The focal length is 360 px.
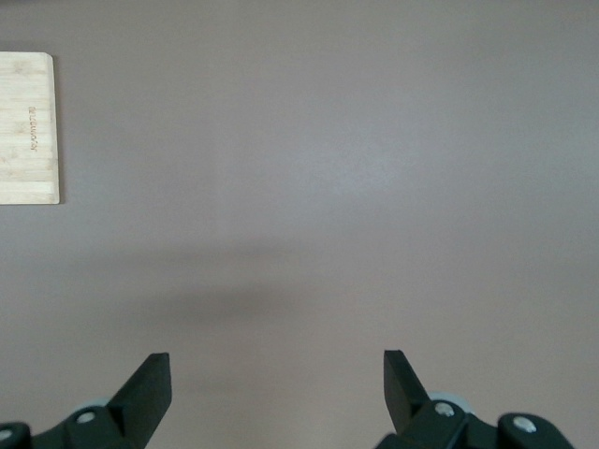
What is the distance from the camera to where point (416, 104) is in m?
0.60

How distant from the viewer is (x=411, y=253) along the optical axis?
613 mm

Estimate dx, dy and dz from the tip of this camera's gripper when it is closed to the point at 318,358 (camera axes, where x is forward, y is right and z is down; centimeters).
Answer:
(45.9, 4.0, 16.9)

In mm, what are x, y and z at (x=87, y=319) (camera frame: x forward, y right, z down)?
(612, -365, 159)

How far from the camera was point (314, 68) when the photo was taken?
1.942 feet

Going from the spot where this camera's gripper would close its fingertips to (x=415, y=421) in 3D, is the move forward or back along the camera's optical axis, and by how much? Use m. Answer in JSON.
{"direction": "back", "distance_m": 0.056}

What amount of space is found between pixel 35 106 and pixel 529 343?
36.11 inches

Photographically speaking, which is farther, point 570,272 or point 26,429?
point 570,272

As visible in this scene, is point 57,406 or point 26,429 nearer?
point 26,429

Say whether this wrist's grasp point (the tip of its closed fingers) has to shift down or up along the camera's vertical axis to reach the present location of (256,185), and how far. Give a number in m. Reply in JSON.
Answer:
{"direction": "up", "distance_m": 0.127}

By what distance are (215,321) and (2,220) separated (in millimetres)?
393

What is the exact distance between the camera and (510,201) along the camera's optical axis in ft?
2.00

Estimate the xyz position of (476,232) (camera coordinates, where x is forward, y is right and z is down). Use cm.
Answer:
(61.3, 29.7, 1.1)

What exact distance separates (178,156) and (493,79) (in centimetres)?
53.9

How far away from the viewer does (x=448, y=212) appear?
61.0cm

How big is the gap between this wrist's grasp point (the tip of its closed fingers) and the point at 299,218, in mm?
449

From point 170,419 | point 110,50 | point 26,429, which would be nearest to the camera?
point 26,429

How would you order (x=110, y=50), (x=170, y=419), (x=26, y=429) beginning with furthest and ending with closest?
(x=170, y=419) > (x=110, y=50) > (x=26, y=429)

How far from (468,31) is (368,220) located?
13.87 inches

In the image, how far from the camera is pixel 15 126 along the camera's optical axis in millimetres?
576

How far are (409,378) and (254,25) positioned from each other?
1.999 feet

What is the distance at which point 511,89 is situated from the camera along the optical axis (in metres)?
0.60

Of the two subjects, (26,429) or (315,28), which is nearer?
(26,429)

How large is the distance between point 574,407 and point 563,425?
37 millimetres

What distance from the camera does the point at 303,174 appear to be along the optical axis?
603 mm

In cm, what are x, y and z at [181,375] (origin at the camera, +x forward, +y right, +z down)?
(62.1, -20.8, 25.8)

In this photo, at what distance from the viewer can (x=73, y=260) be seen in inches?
23.85
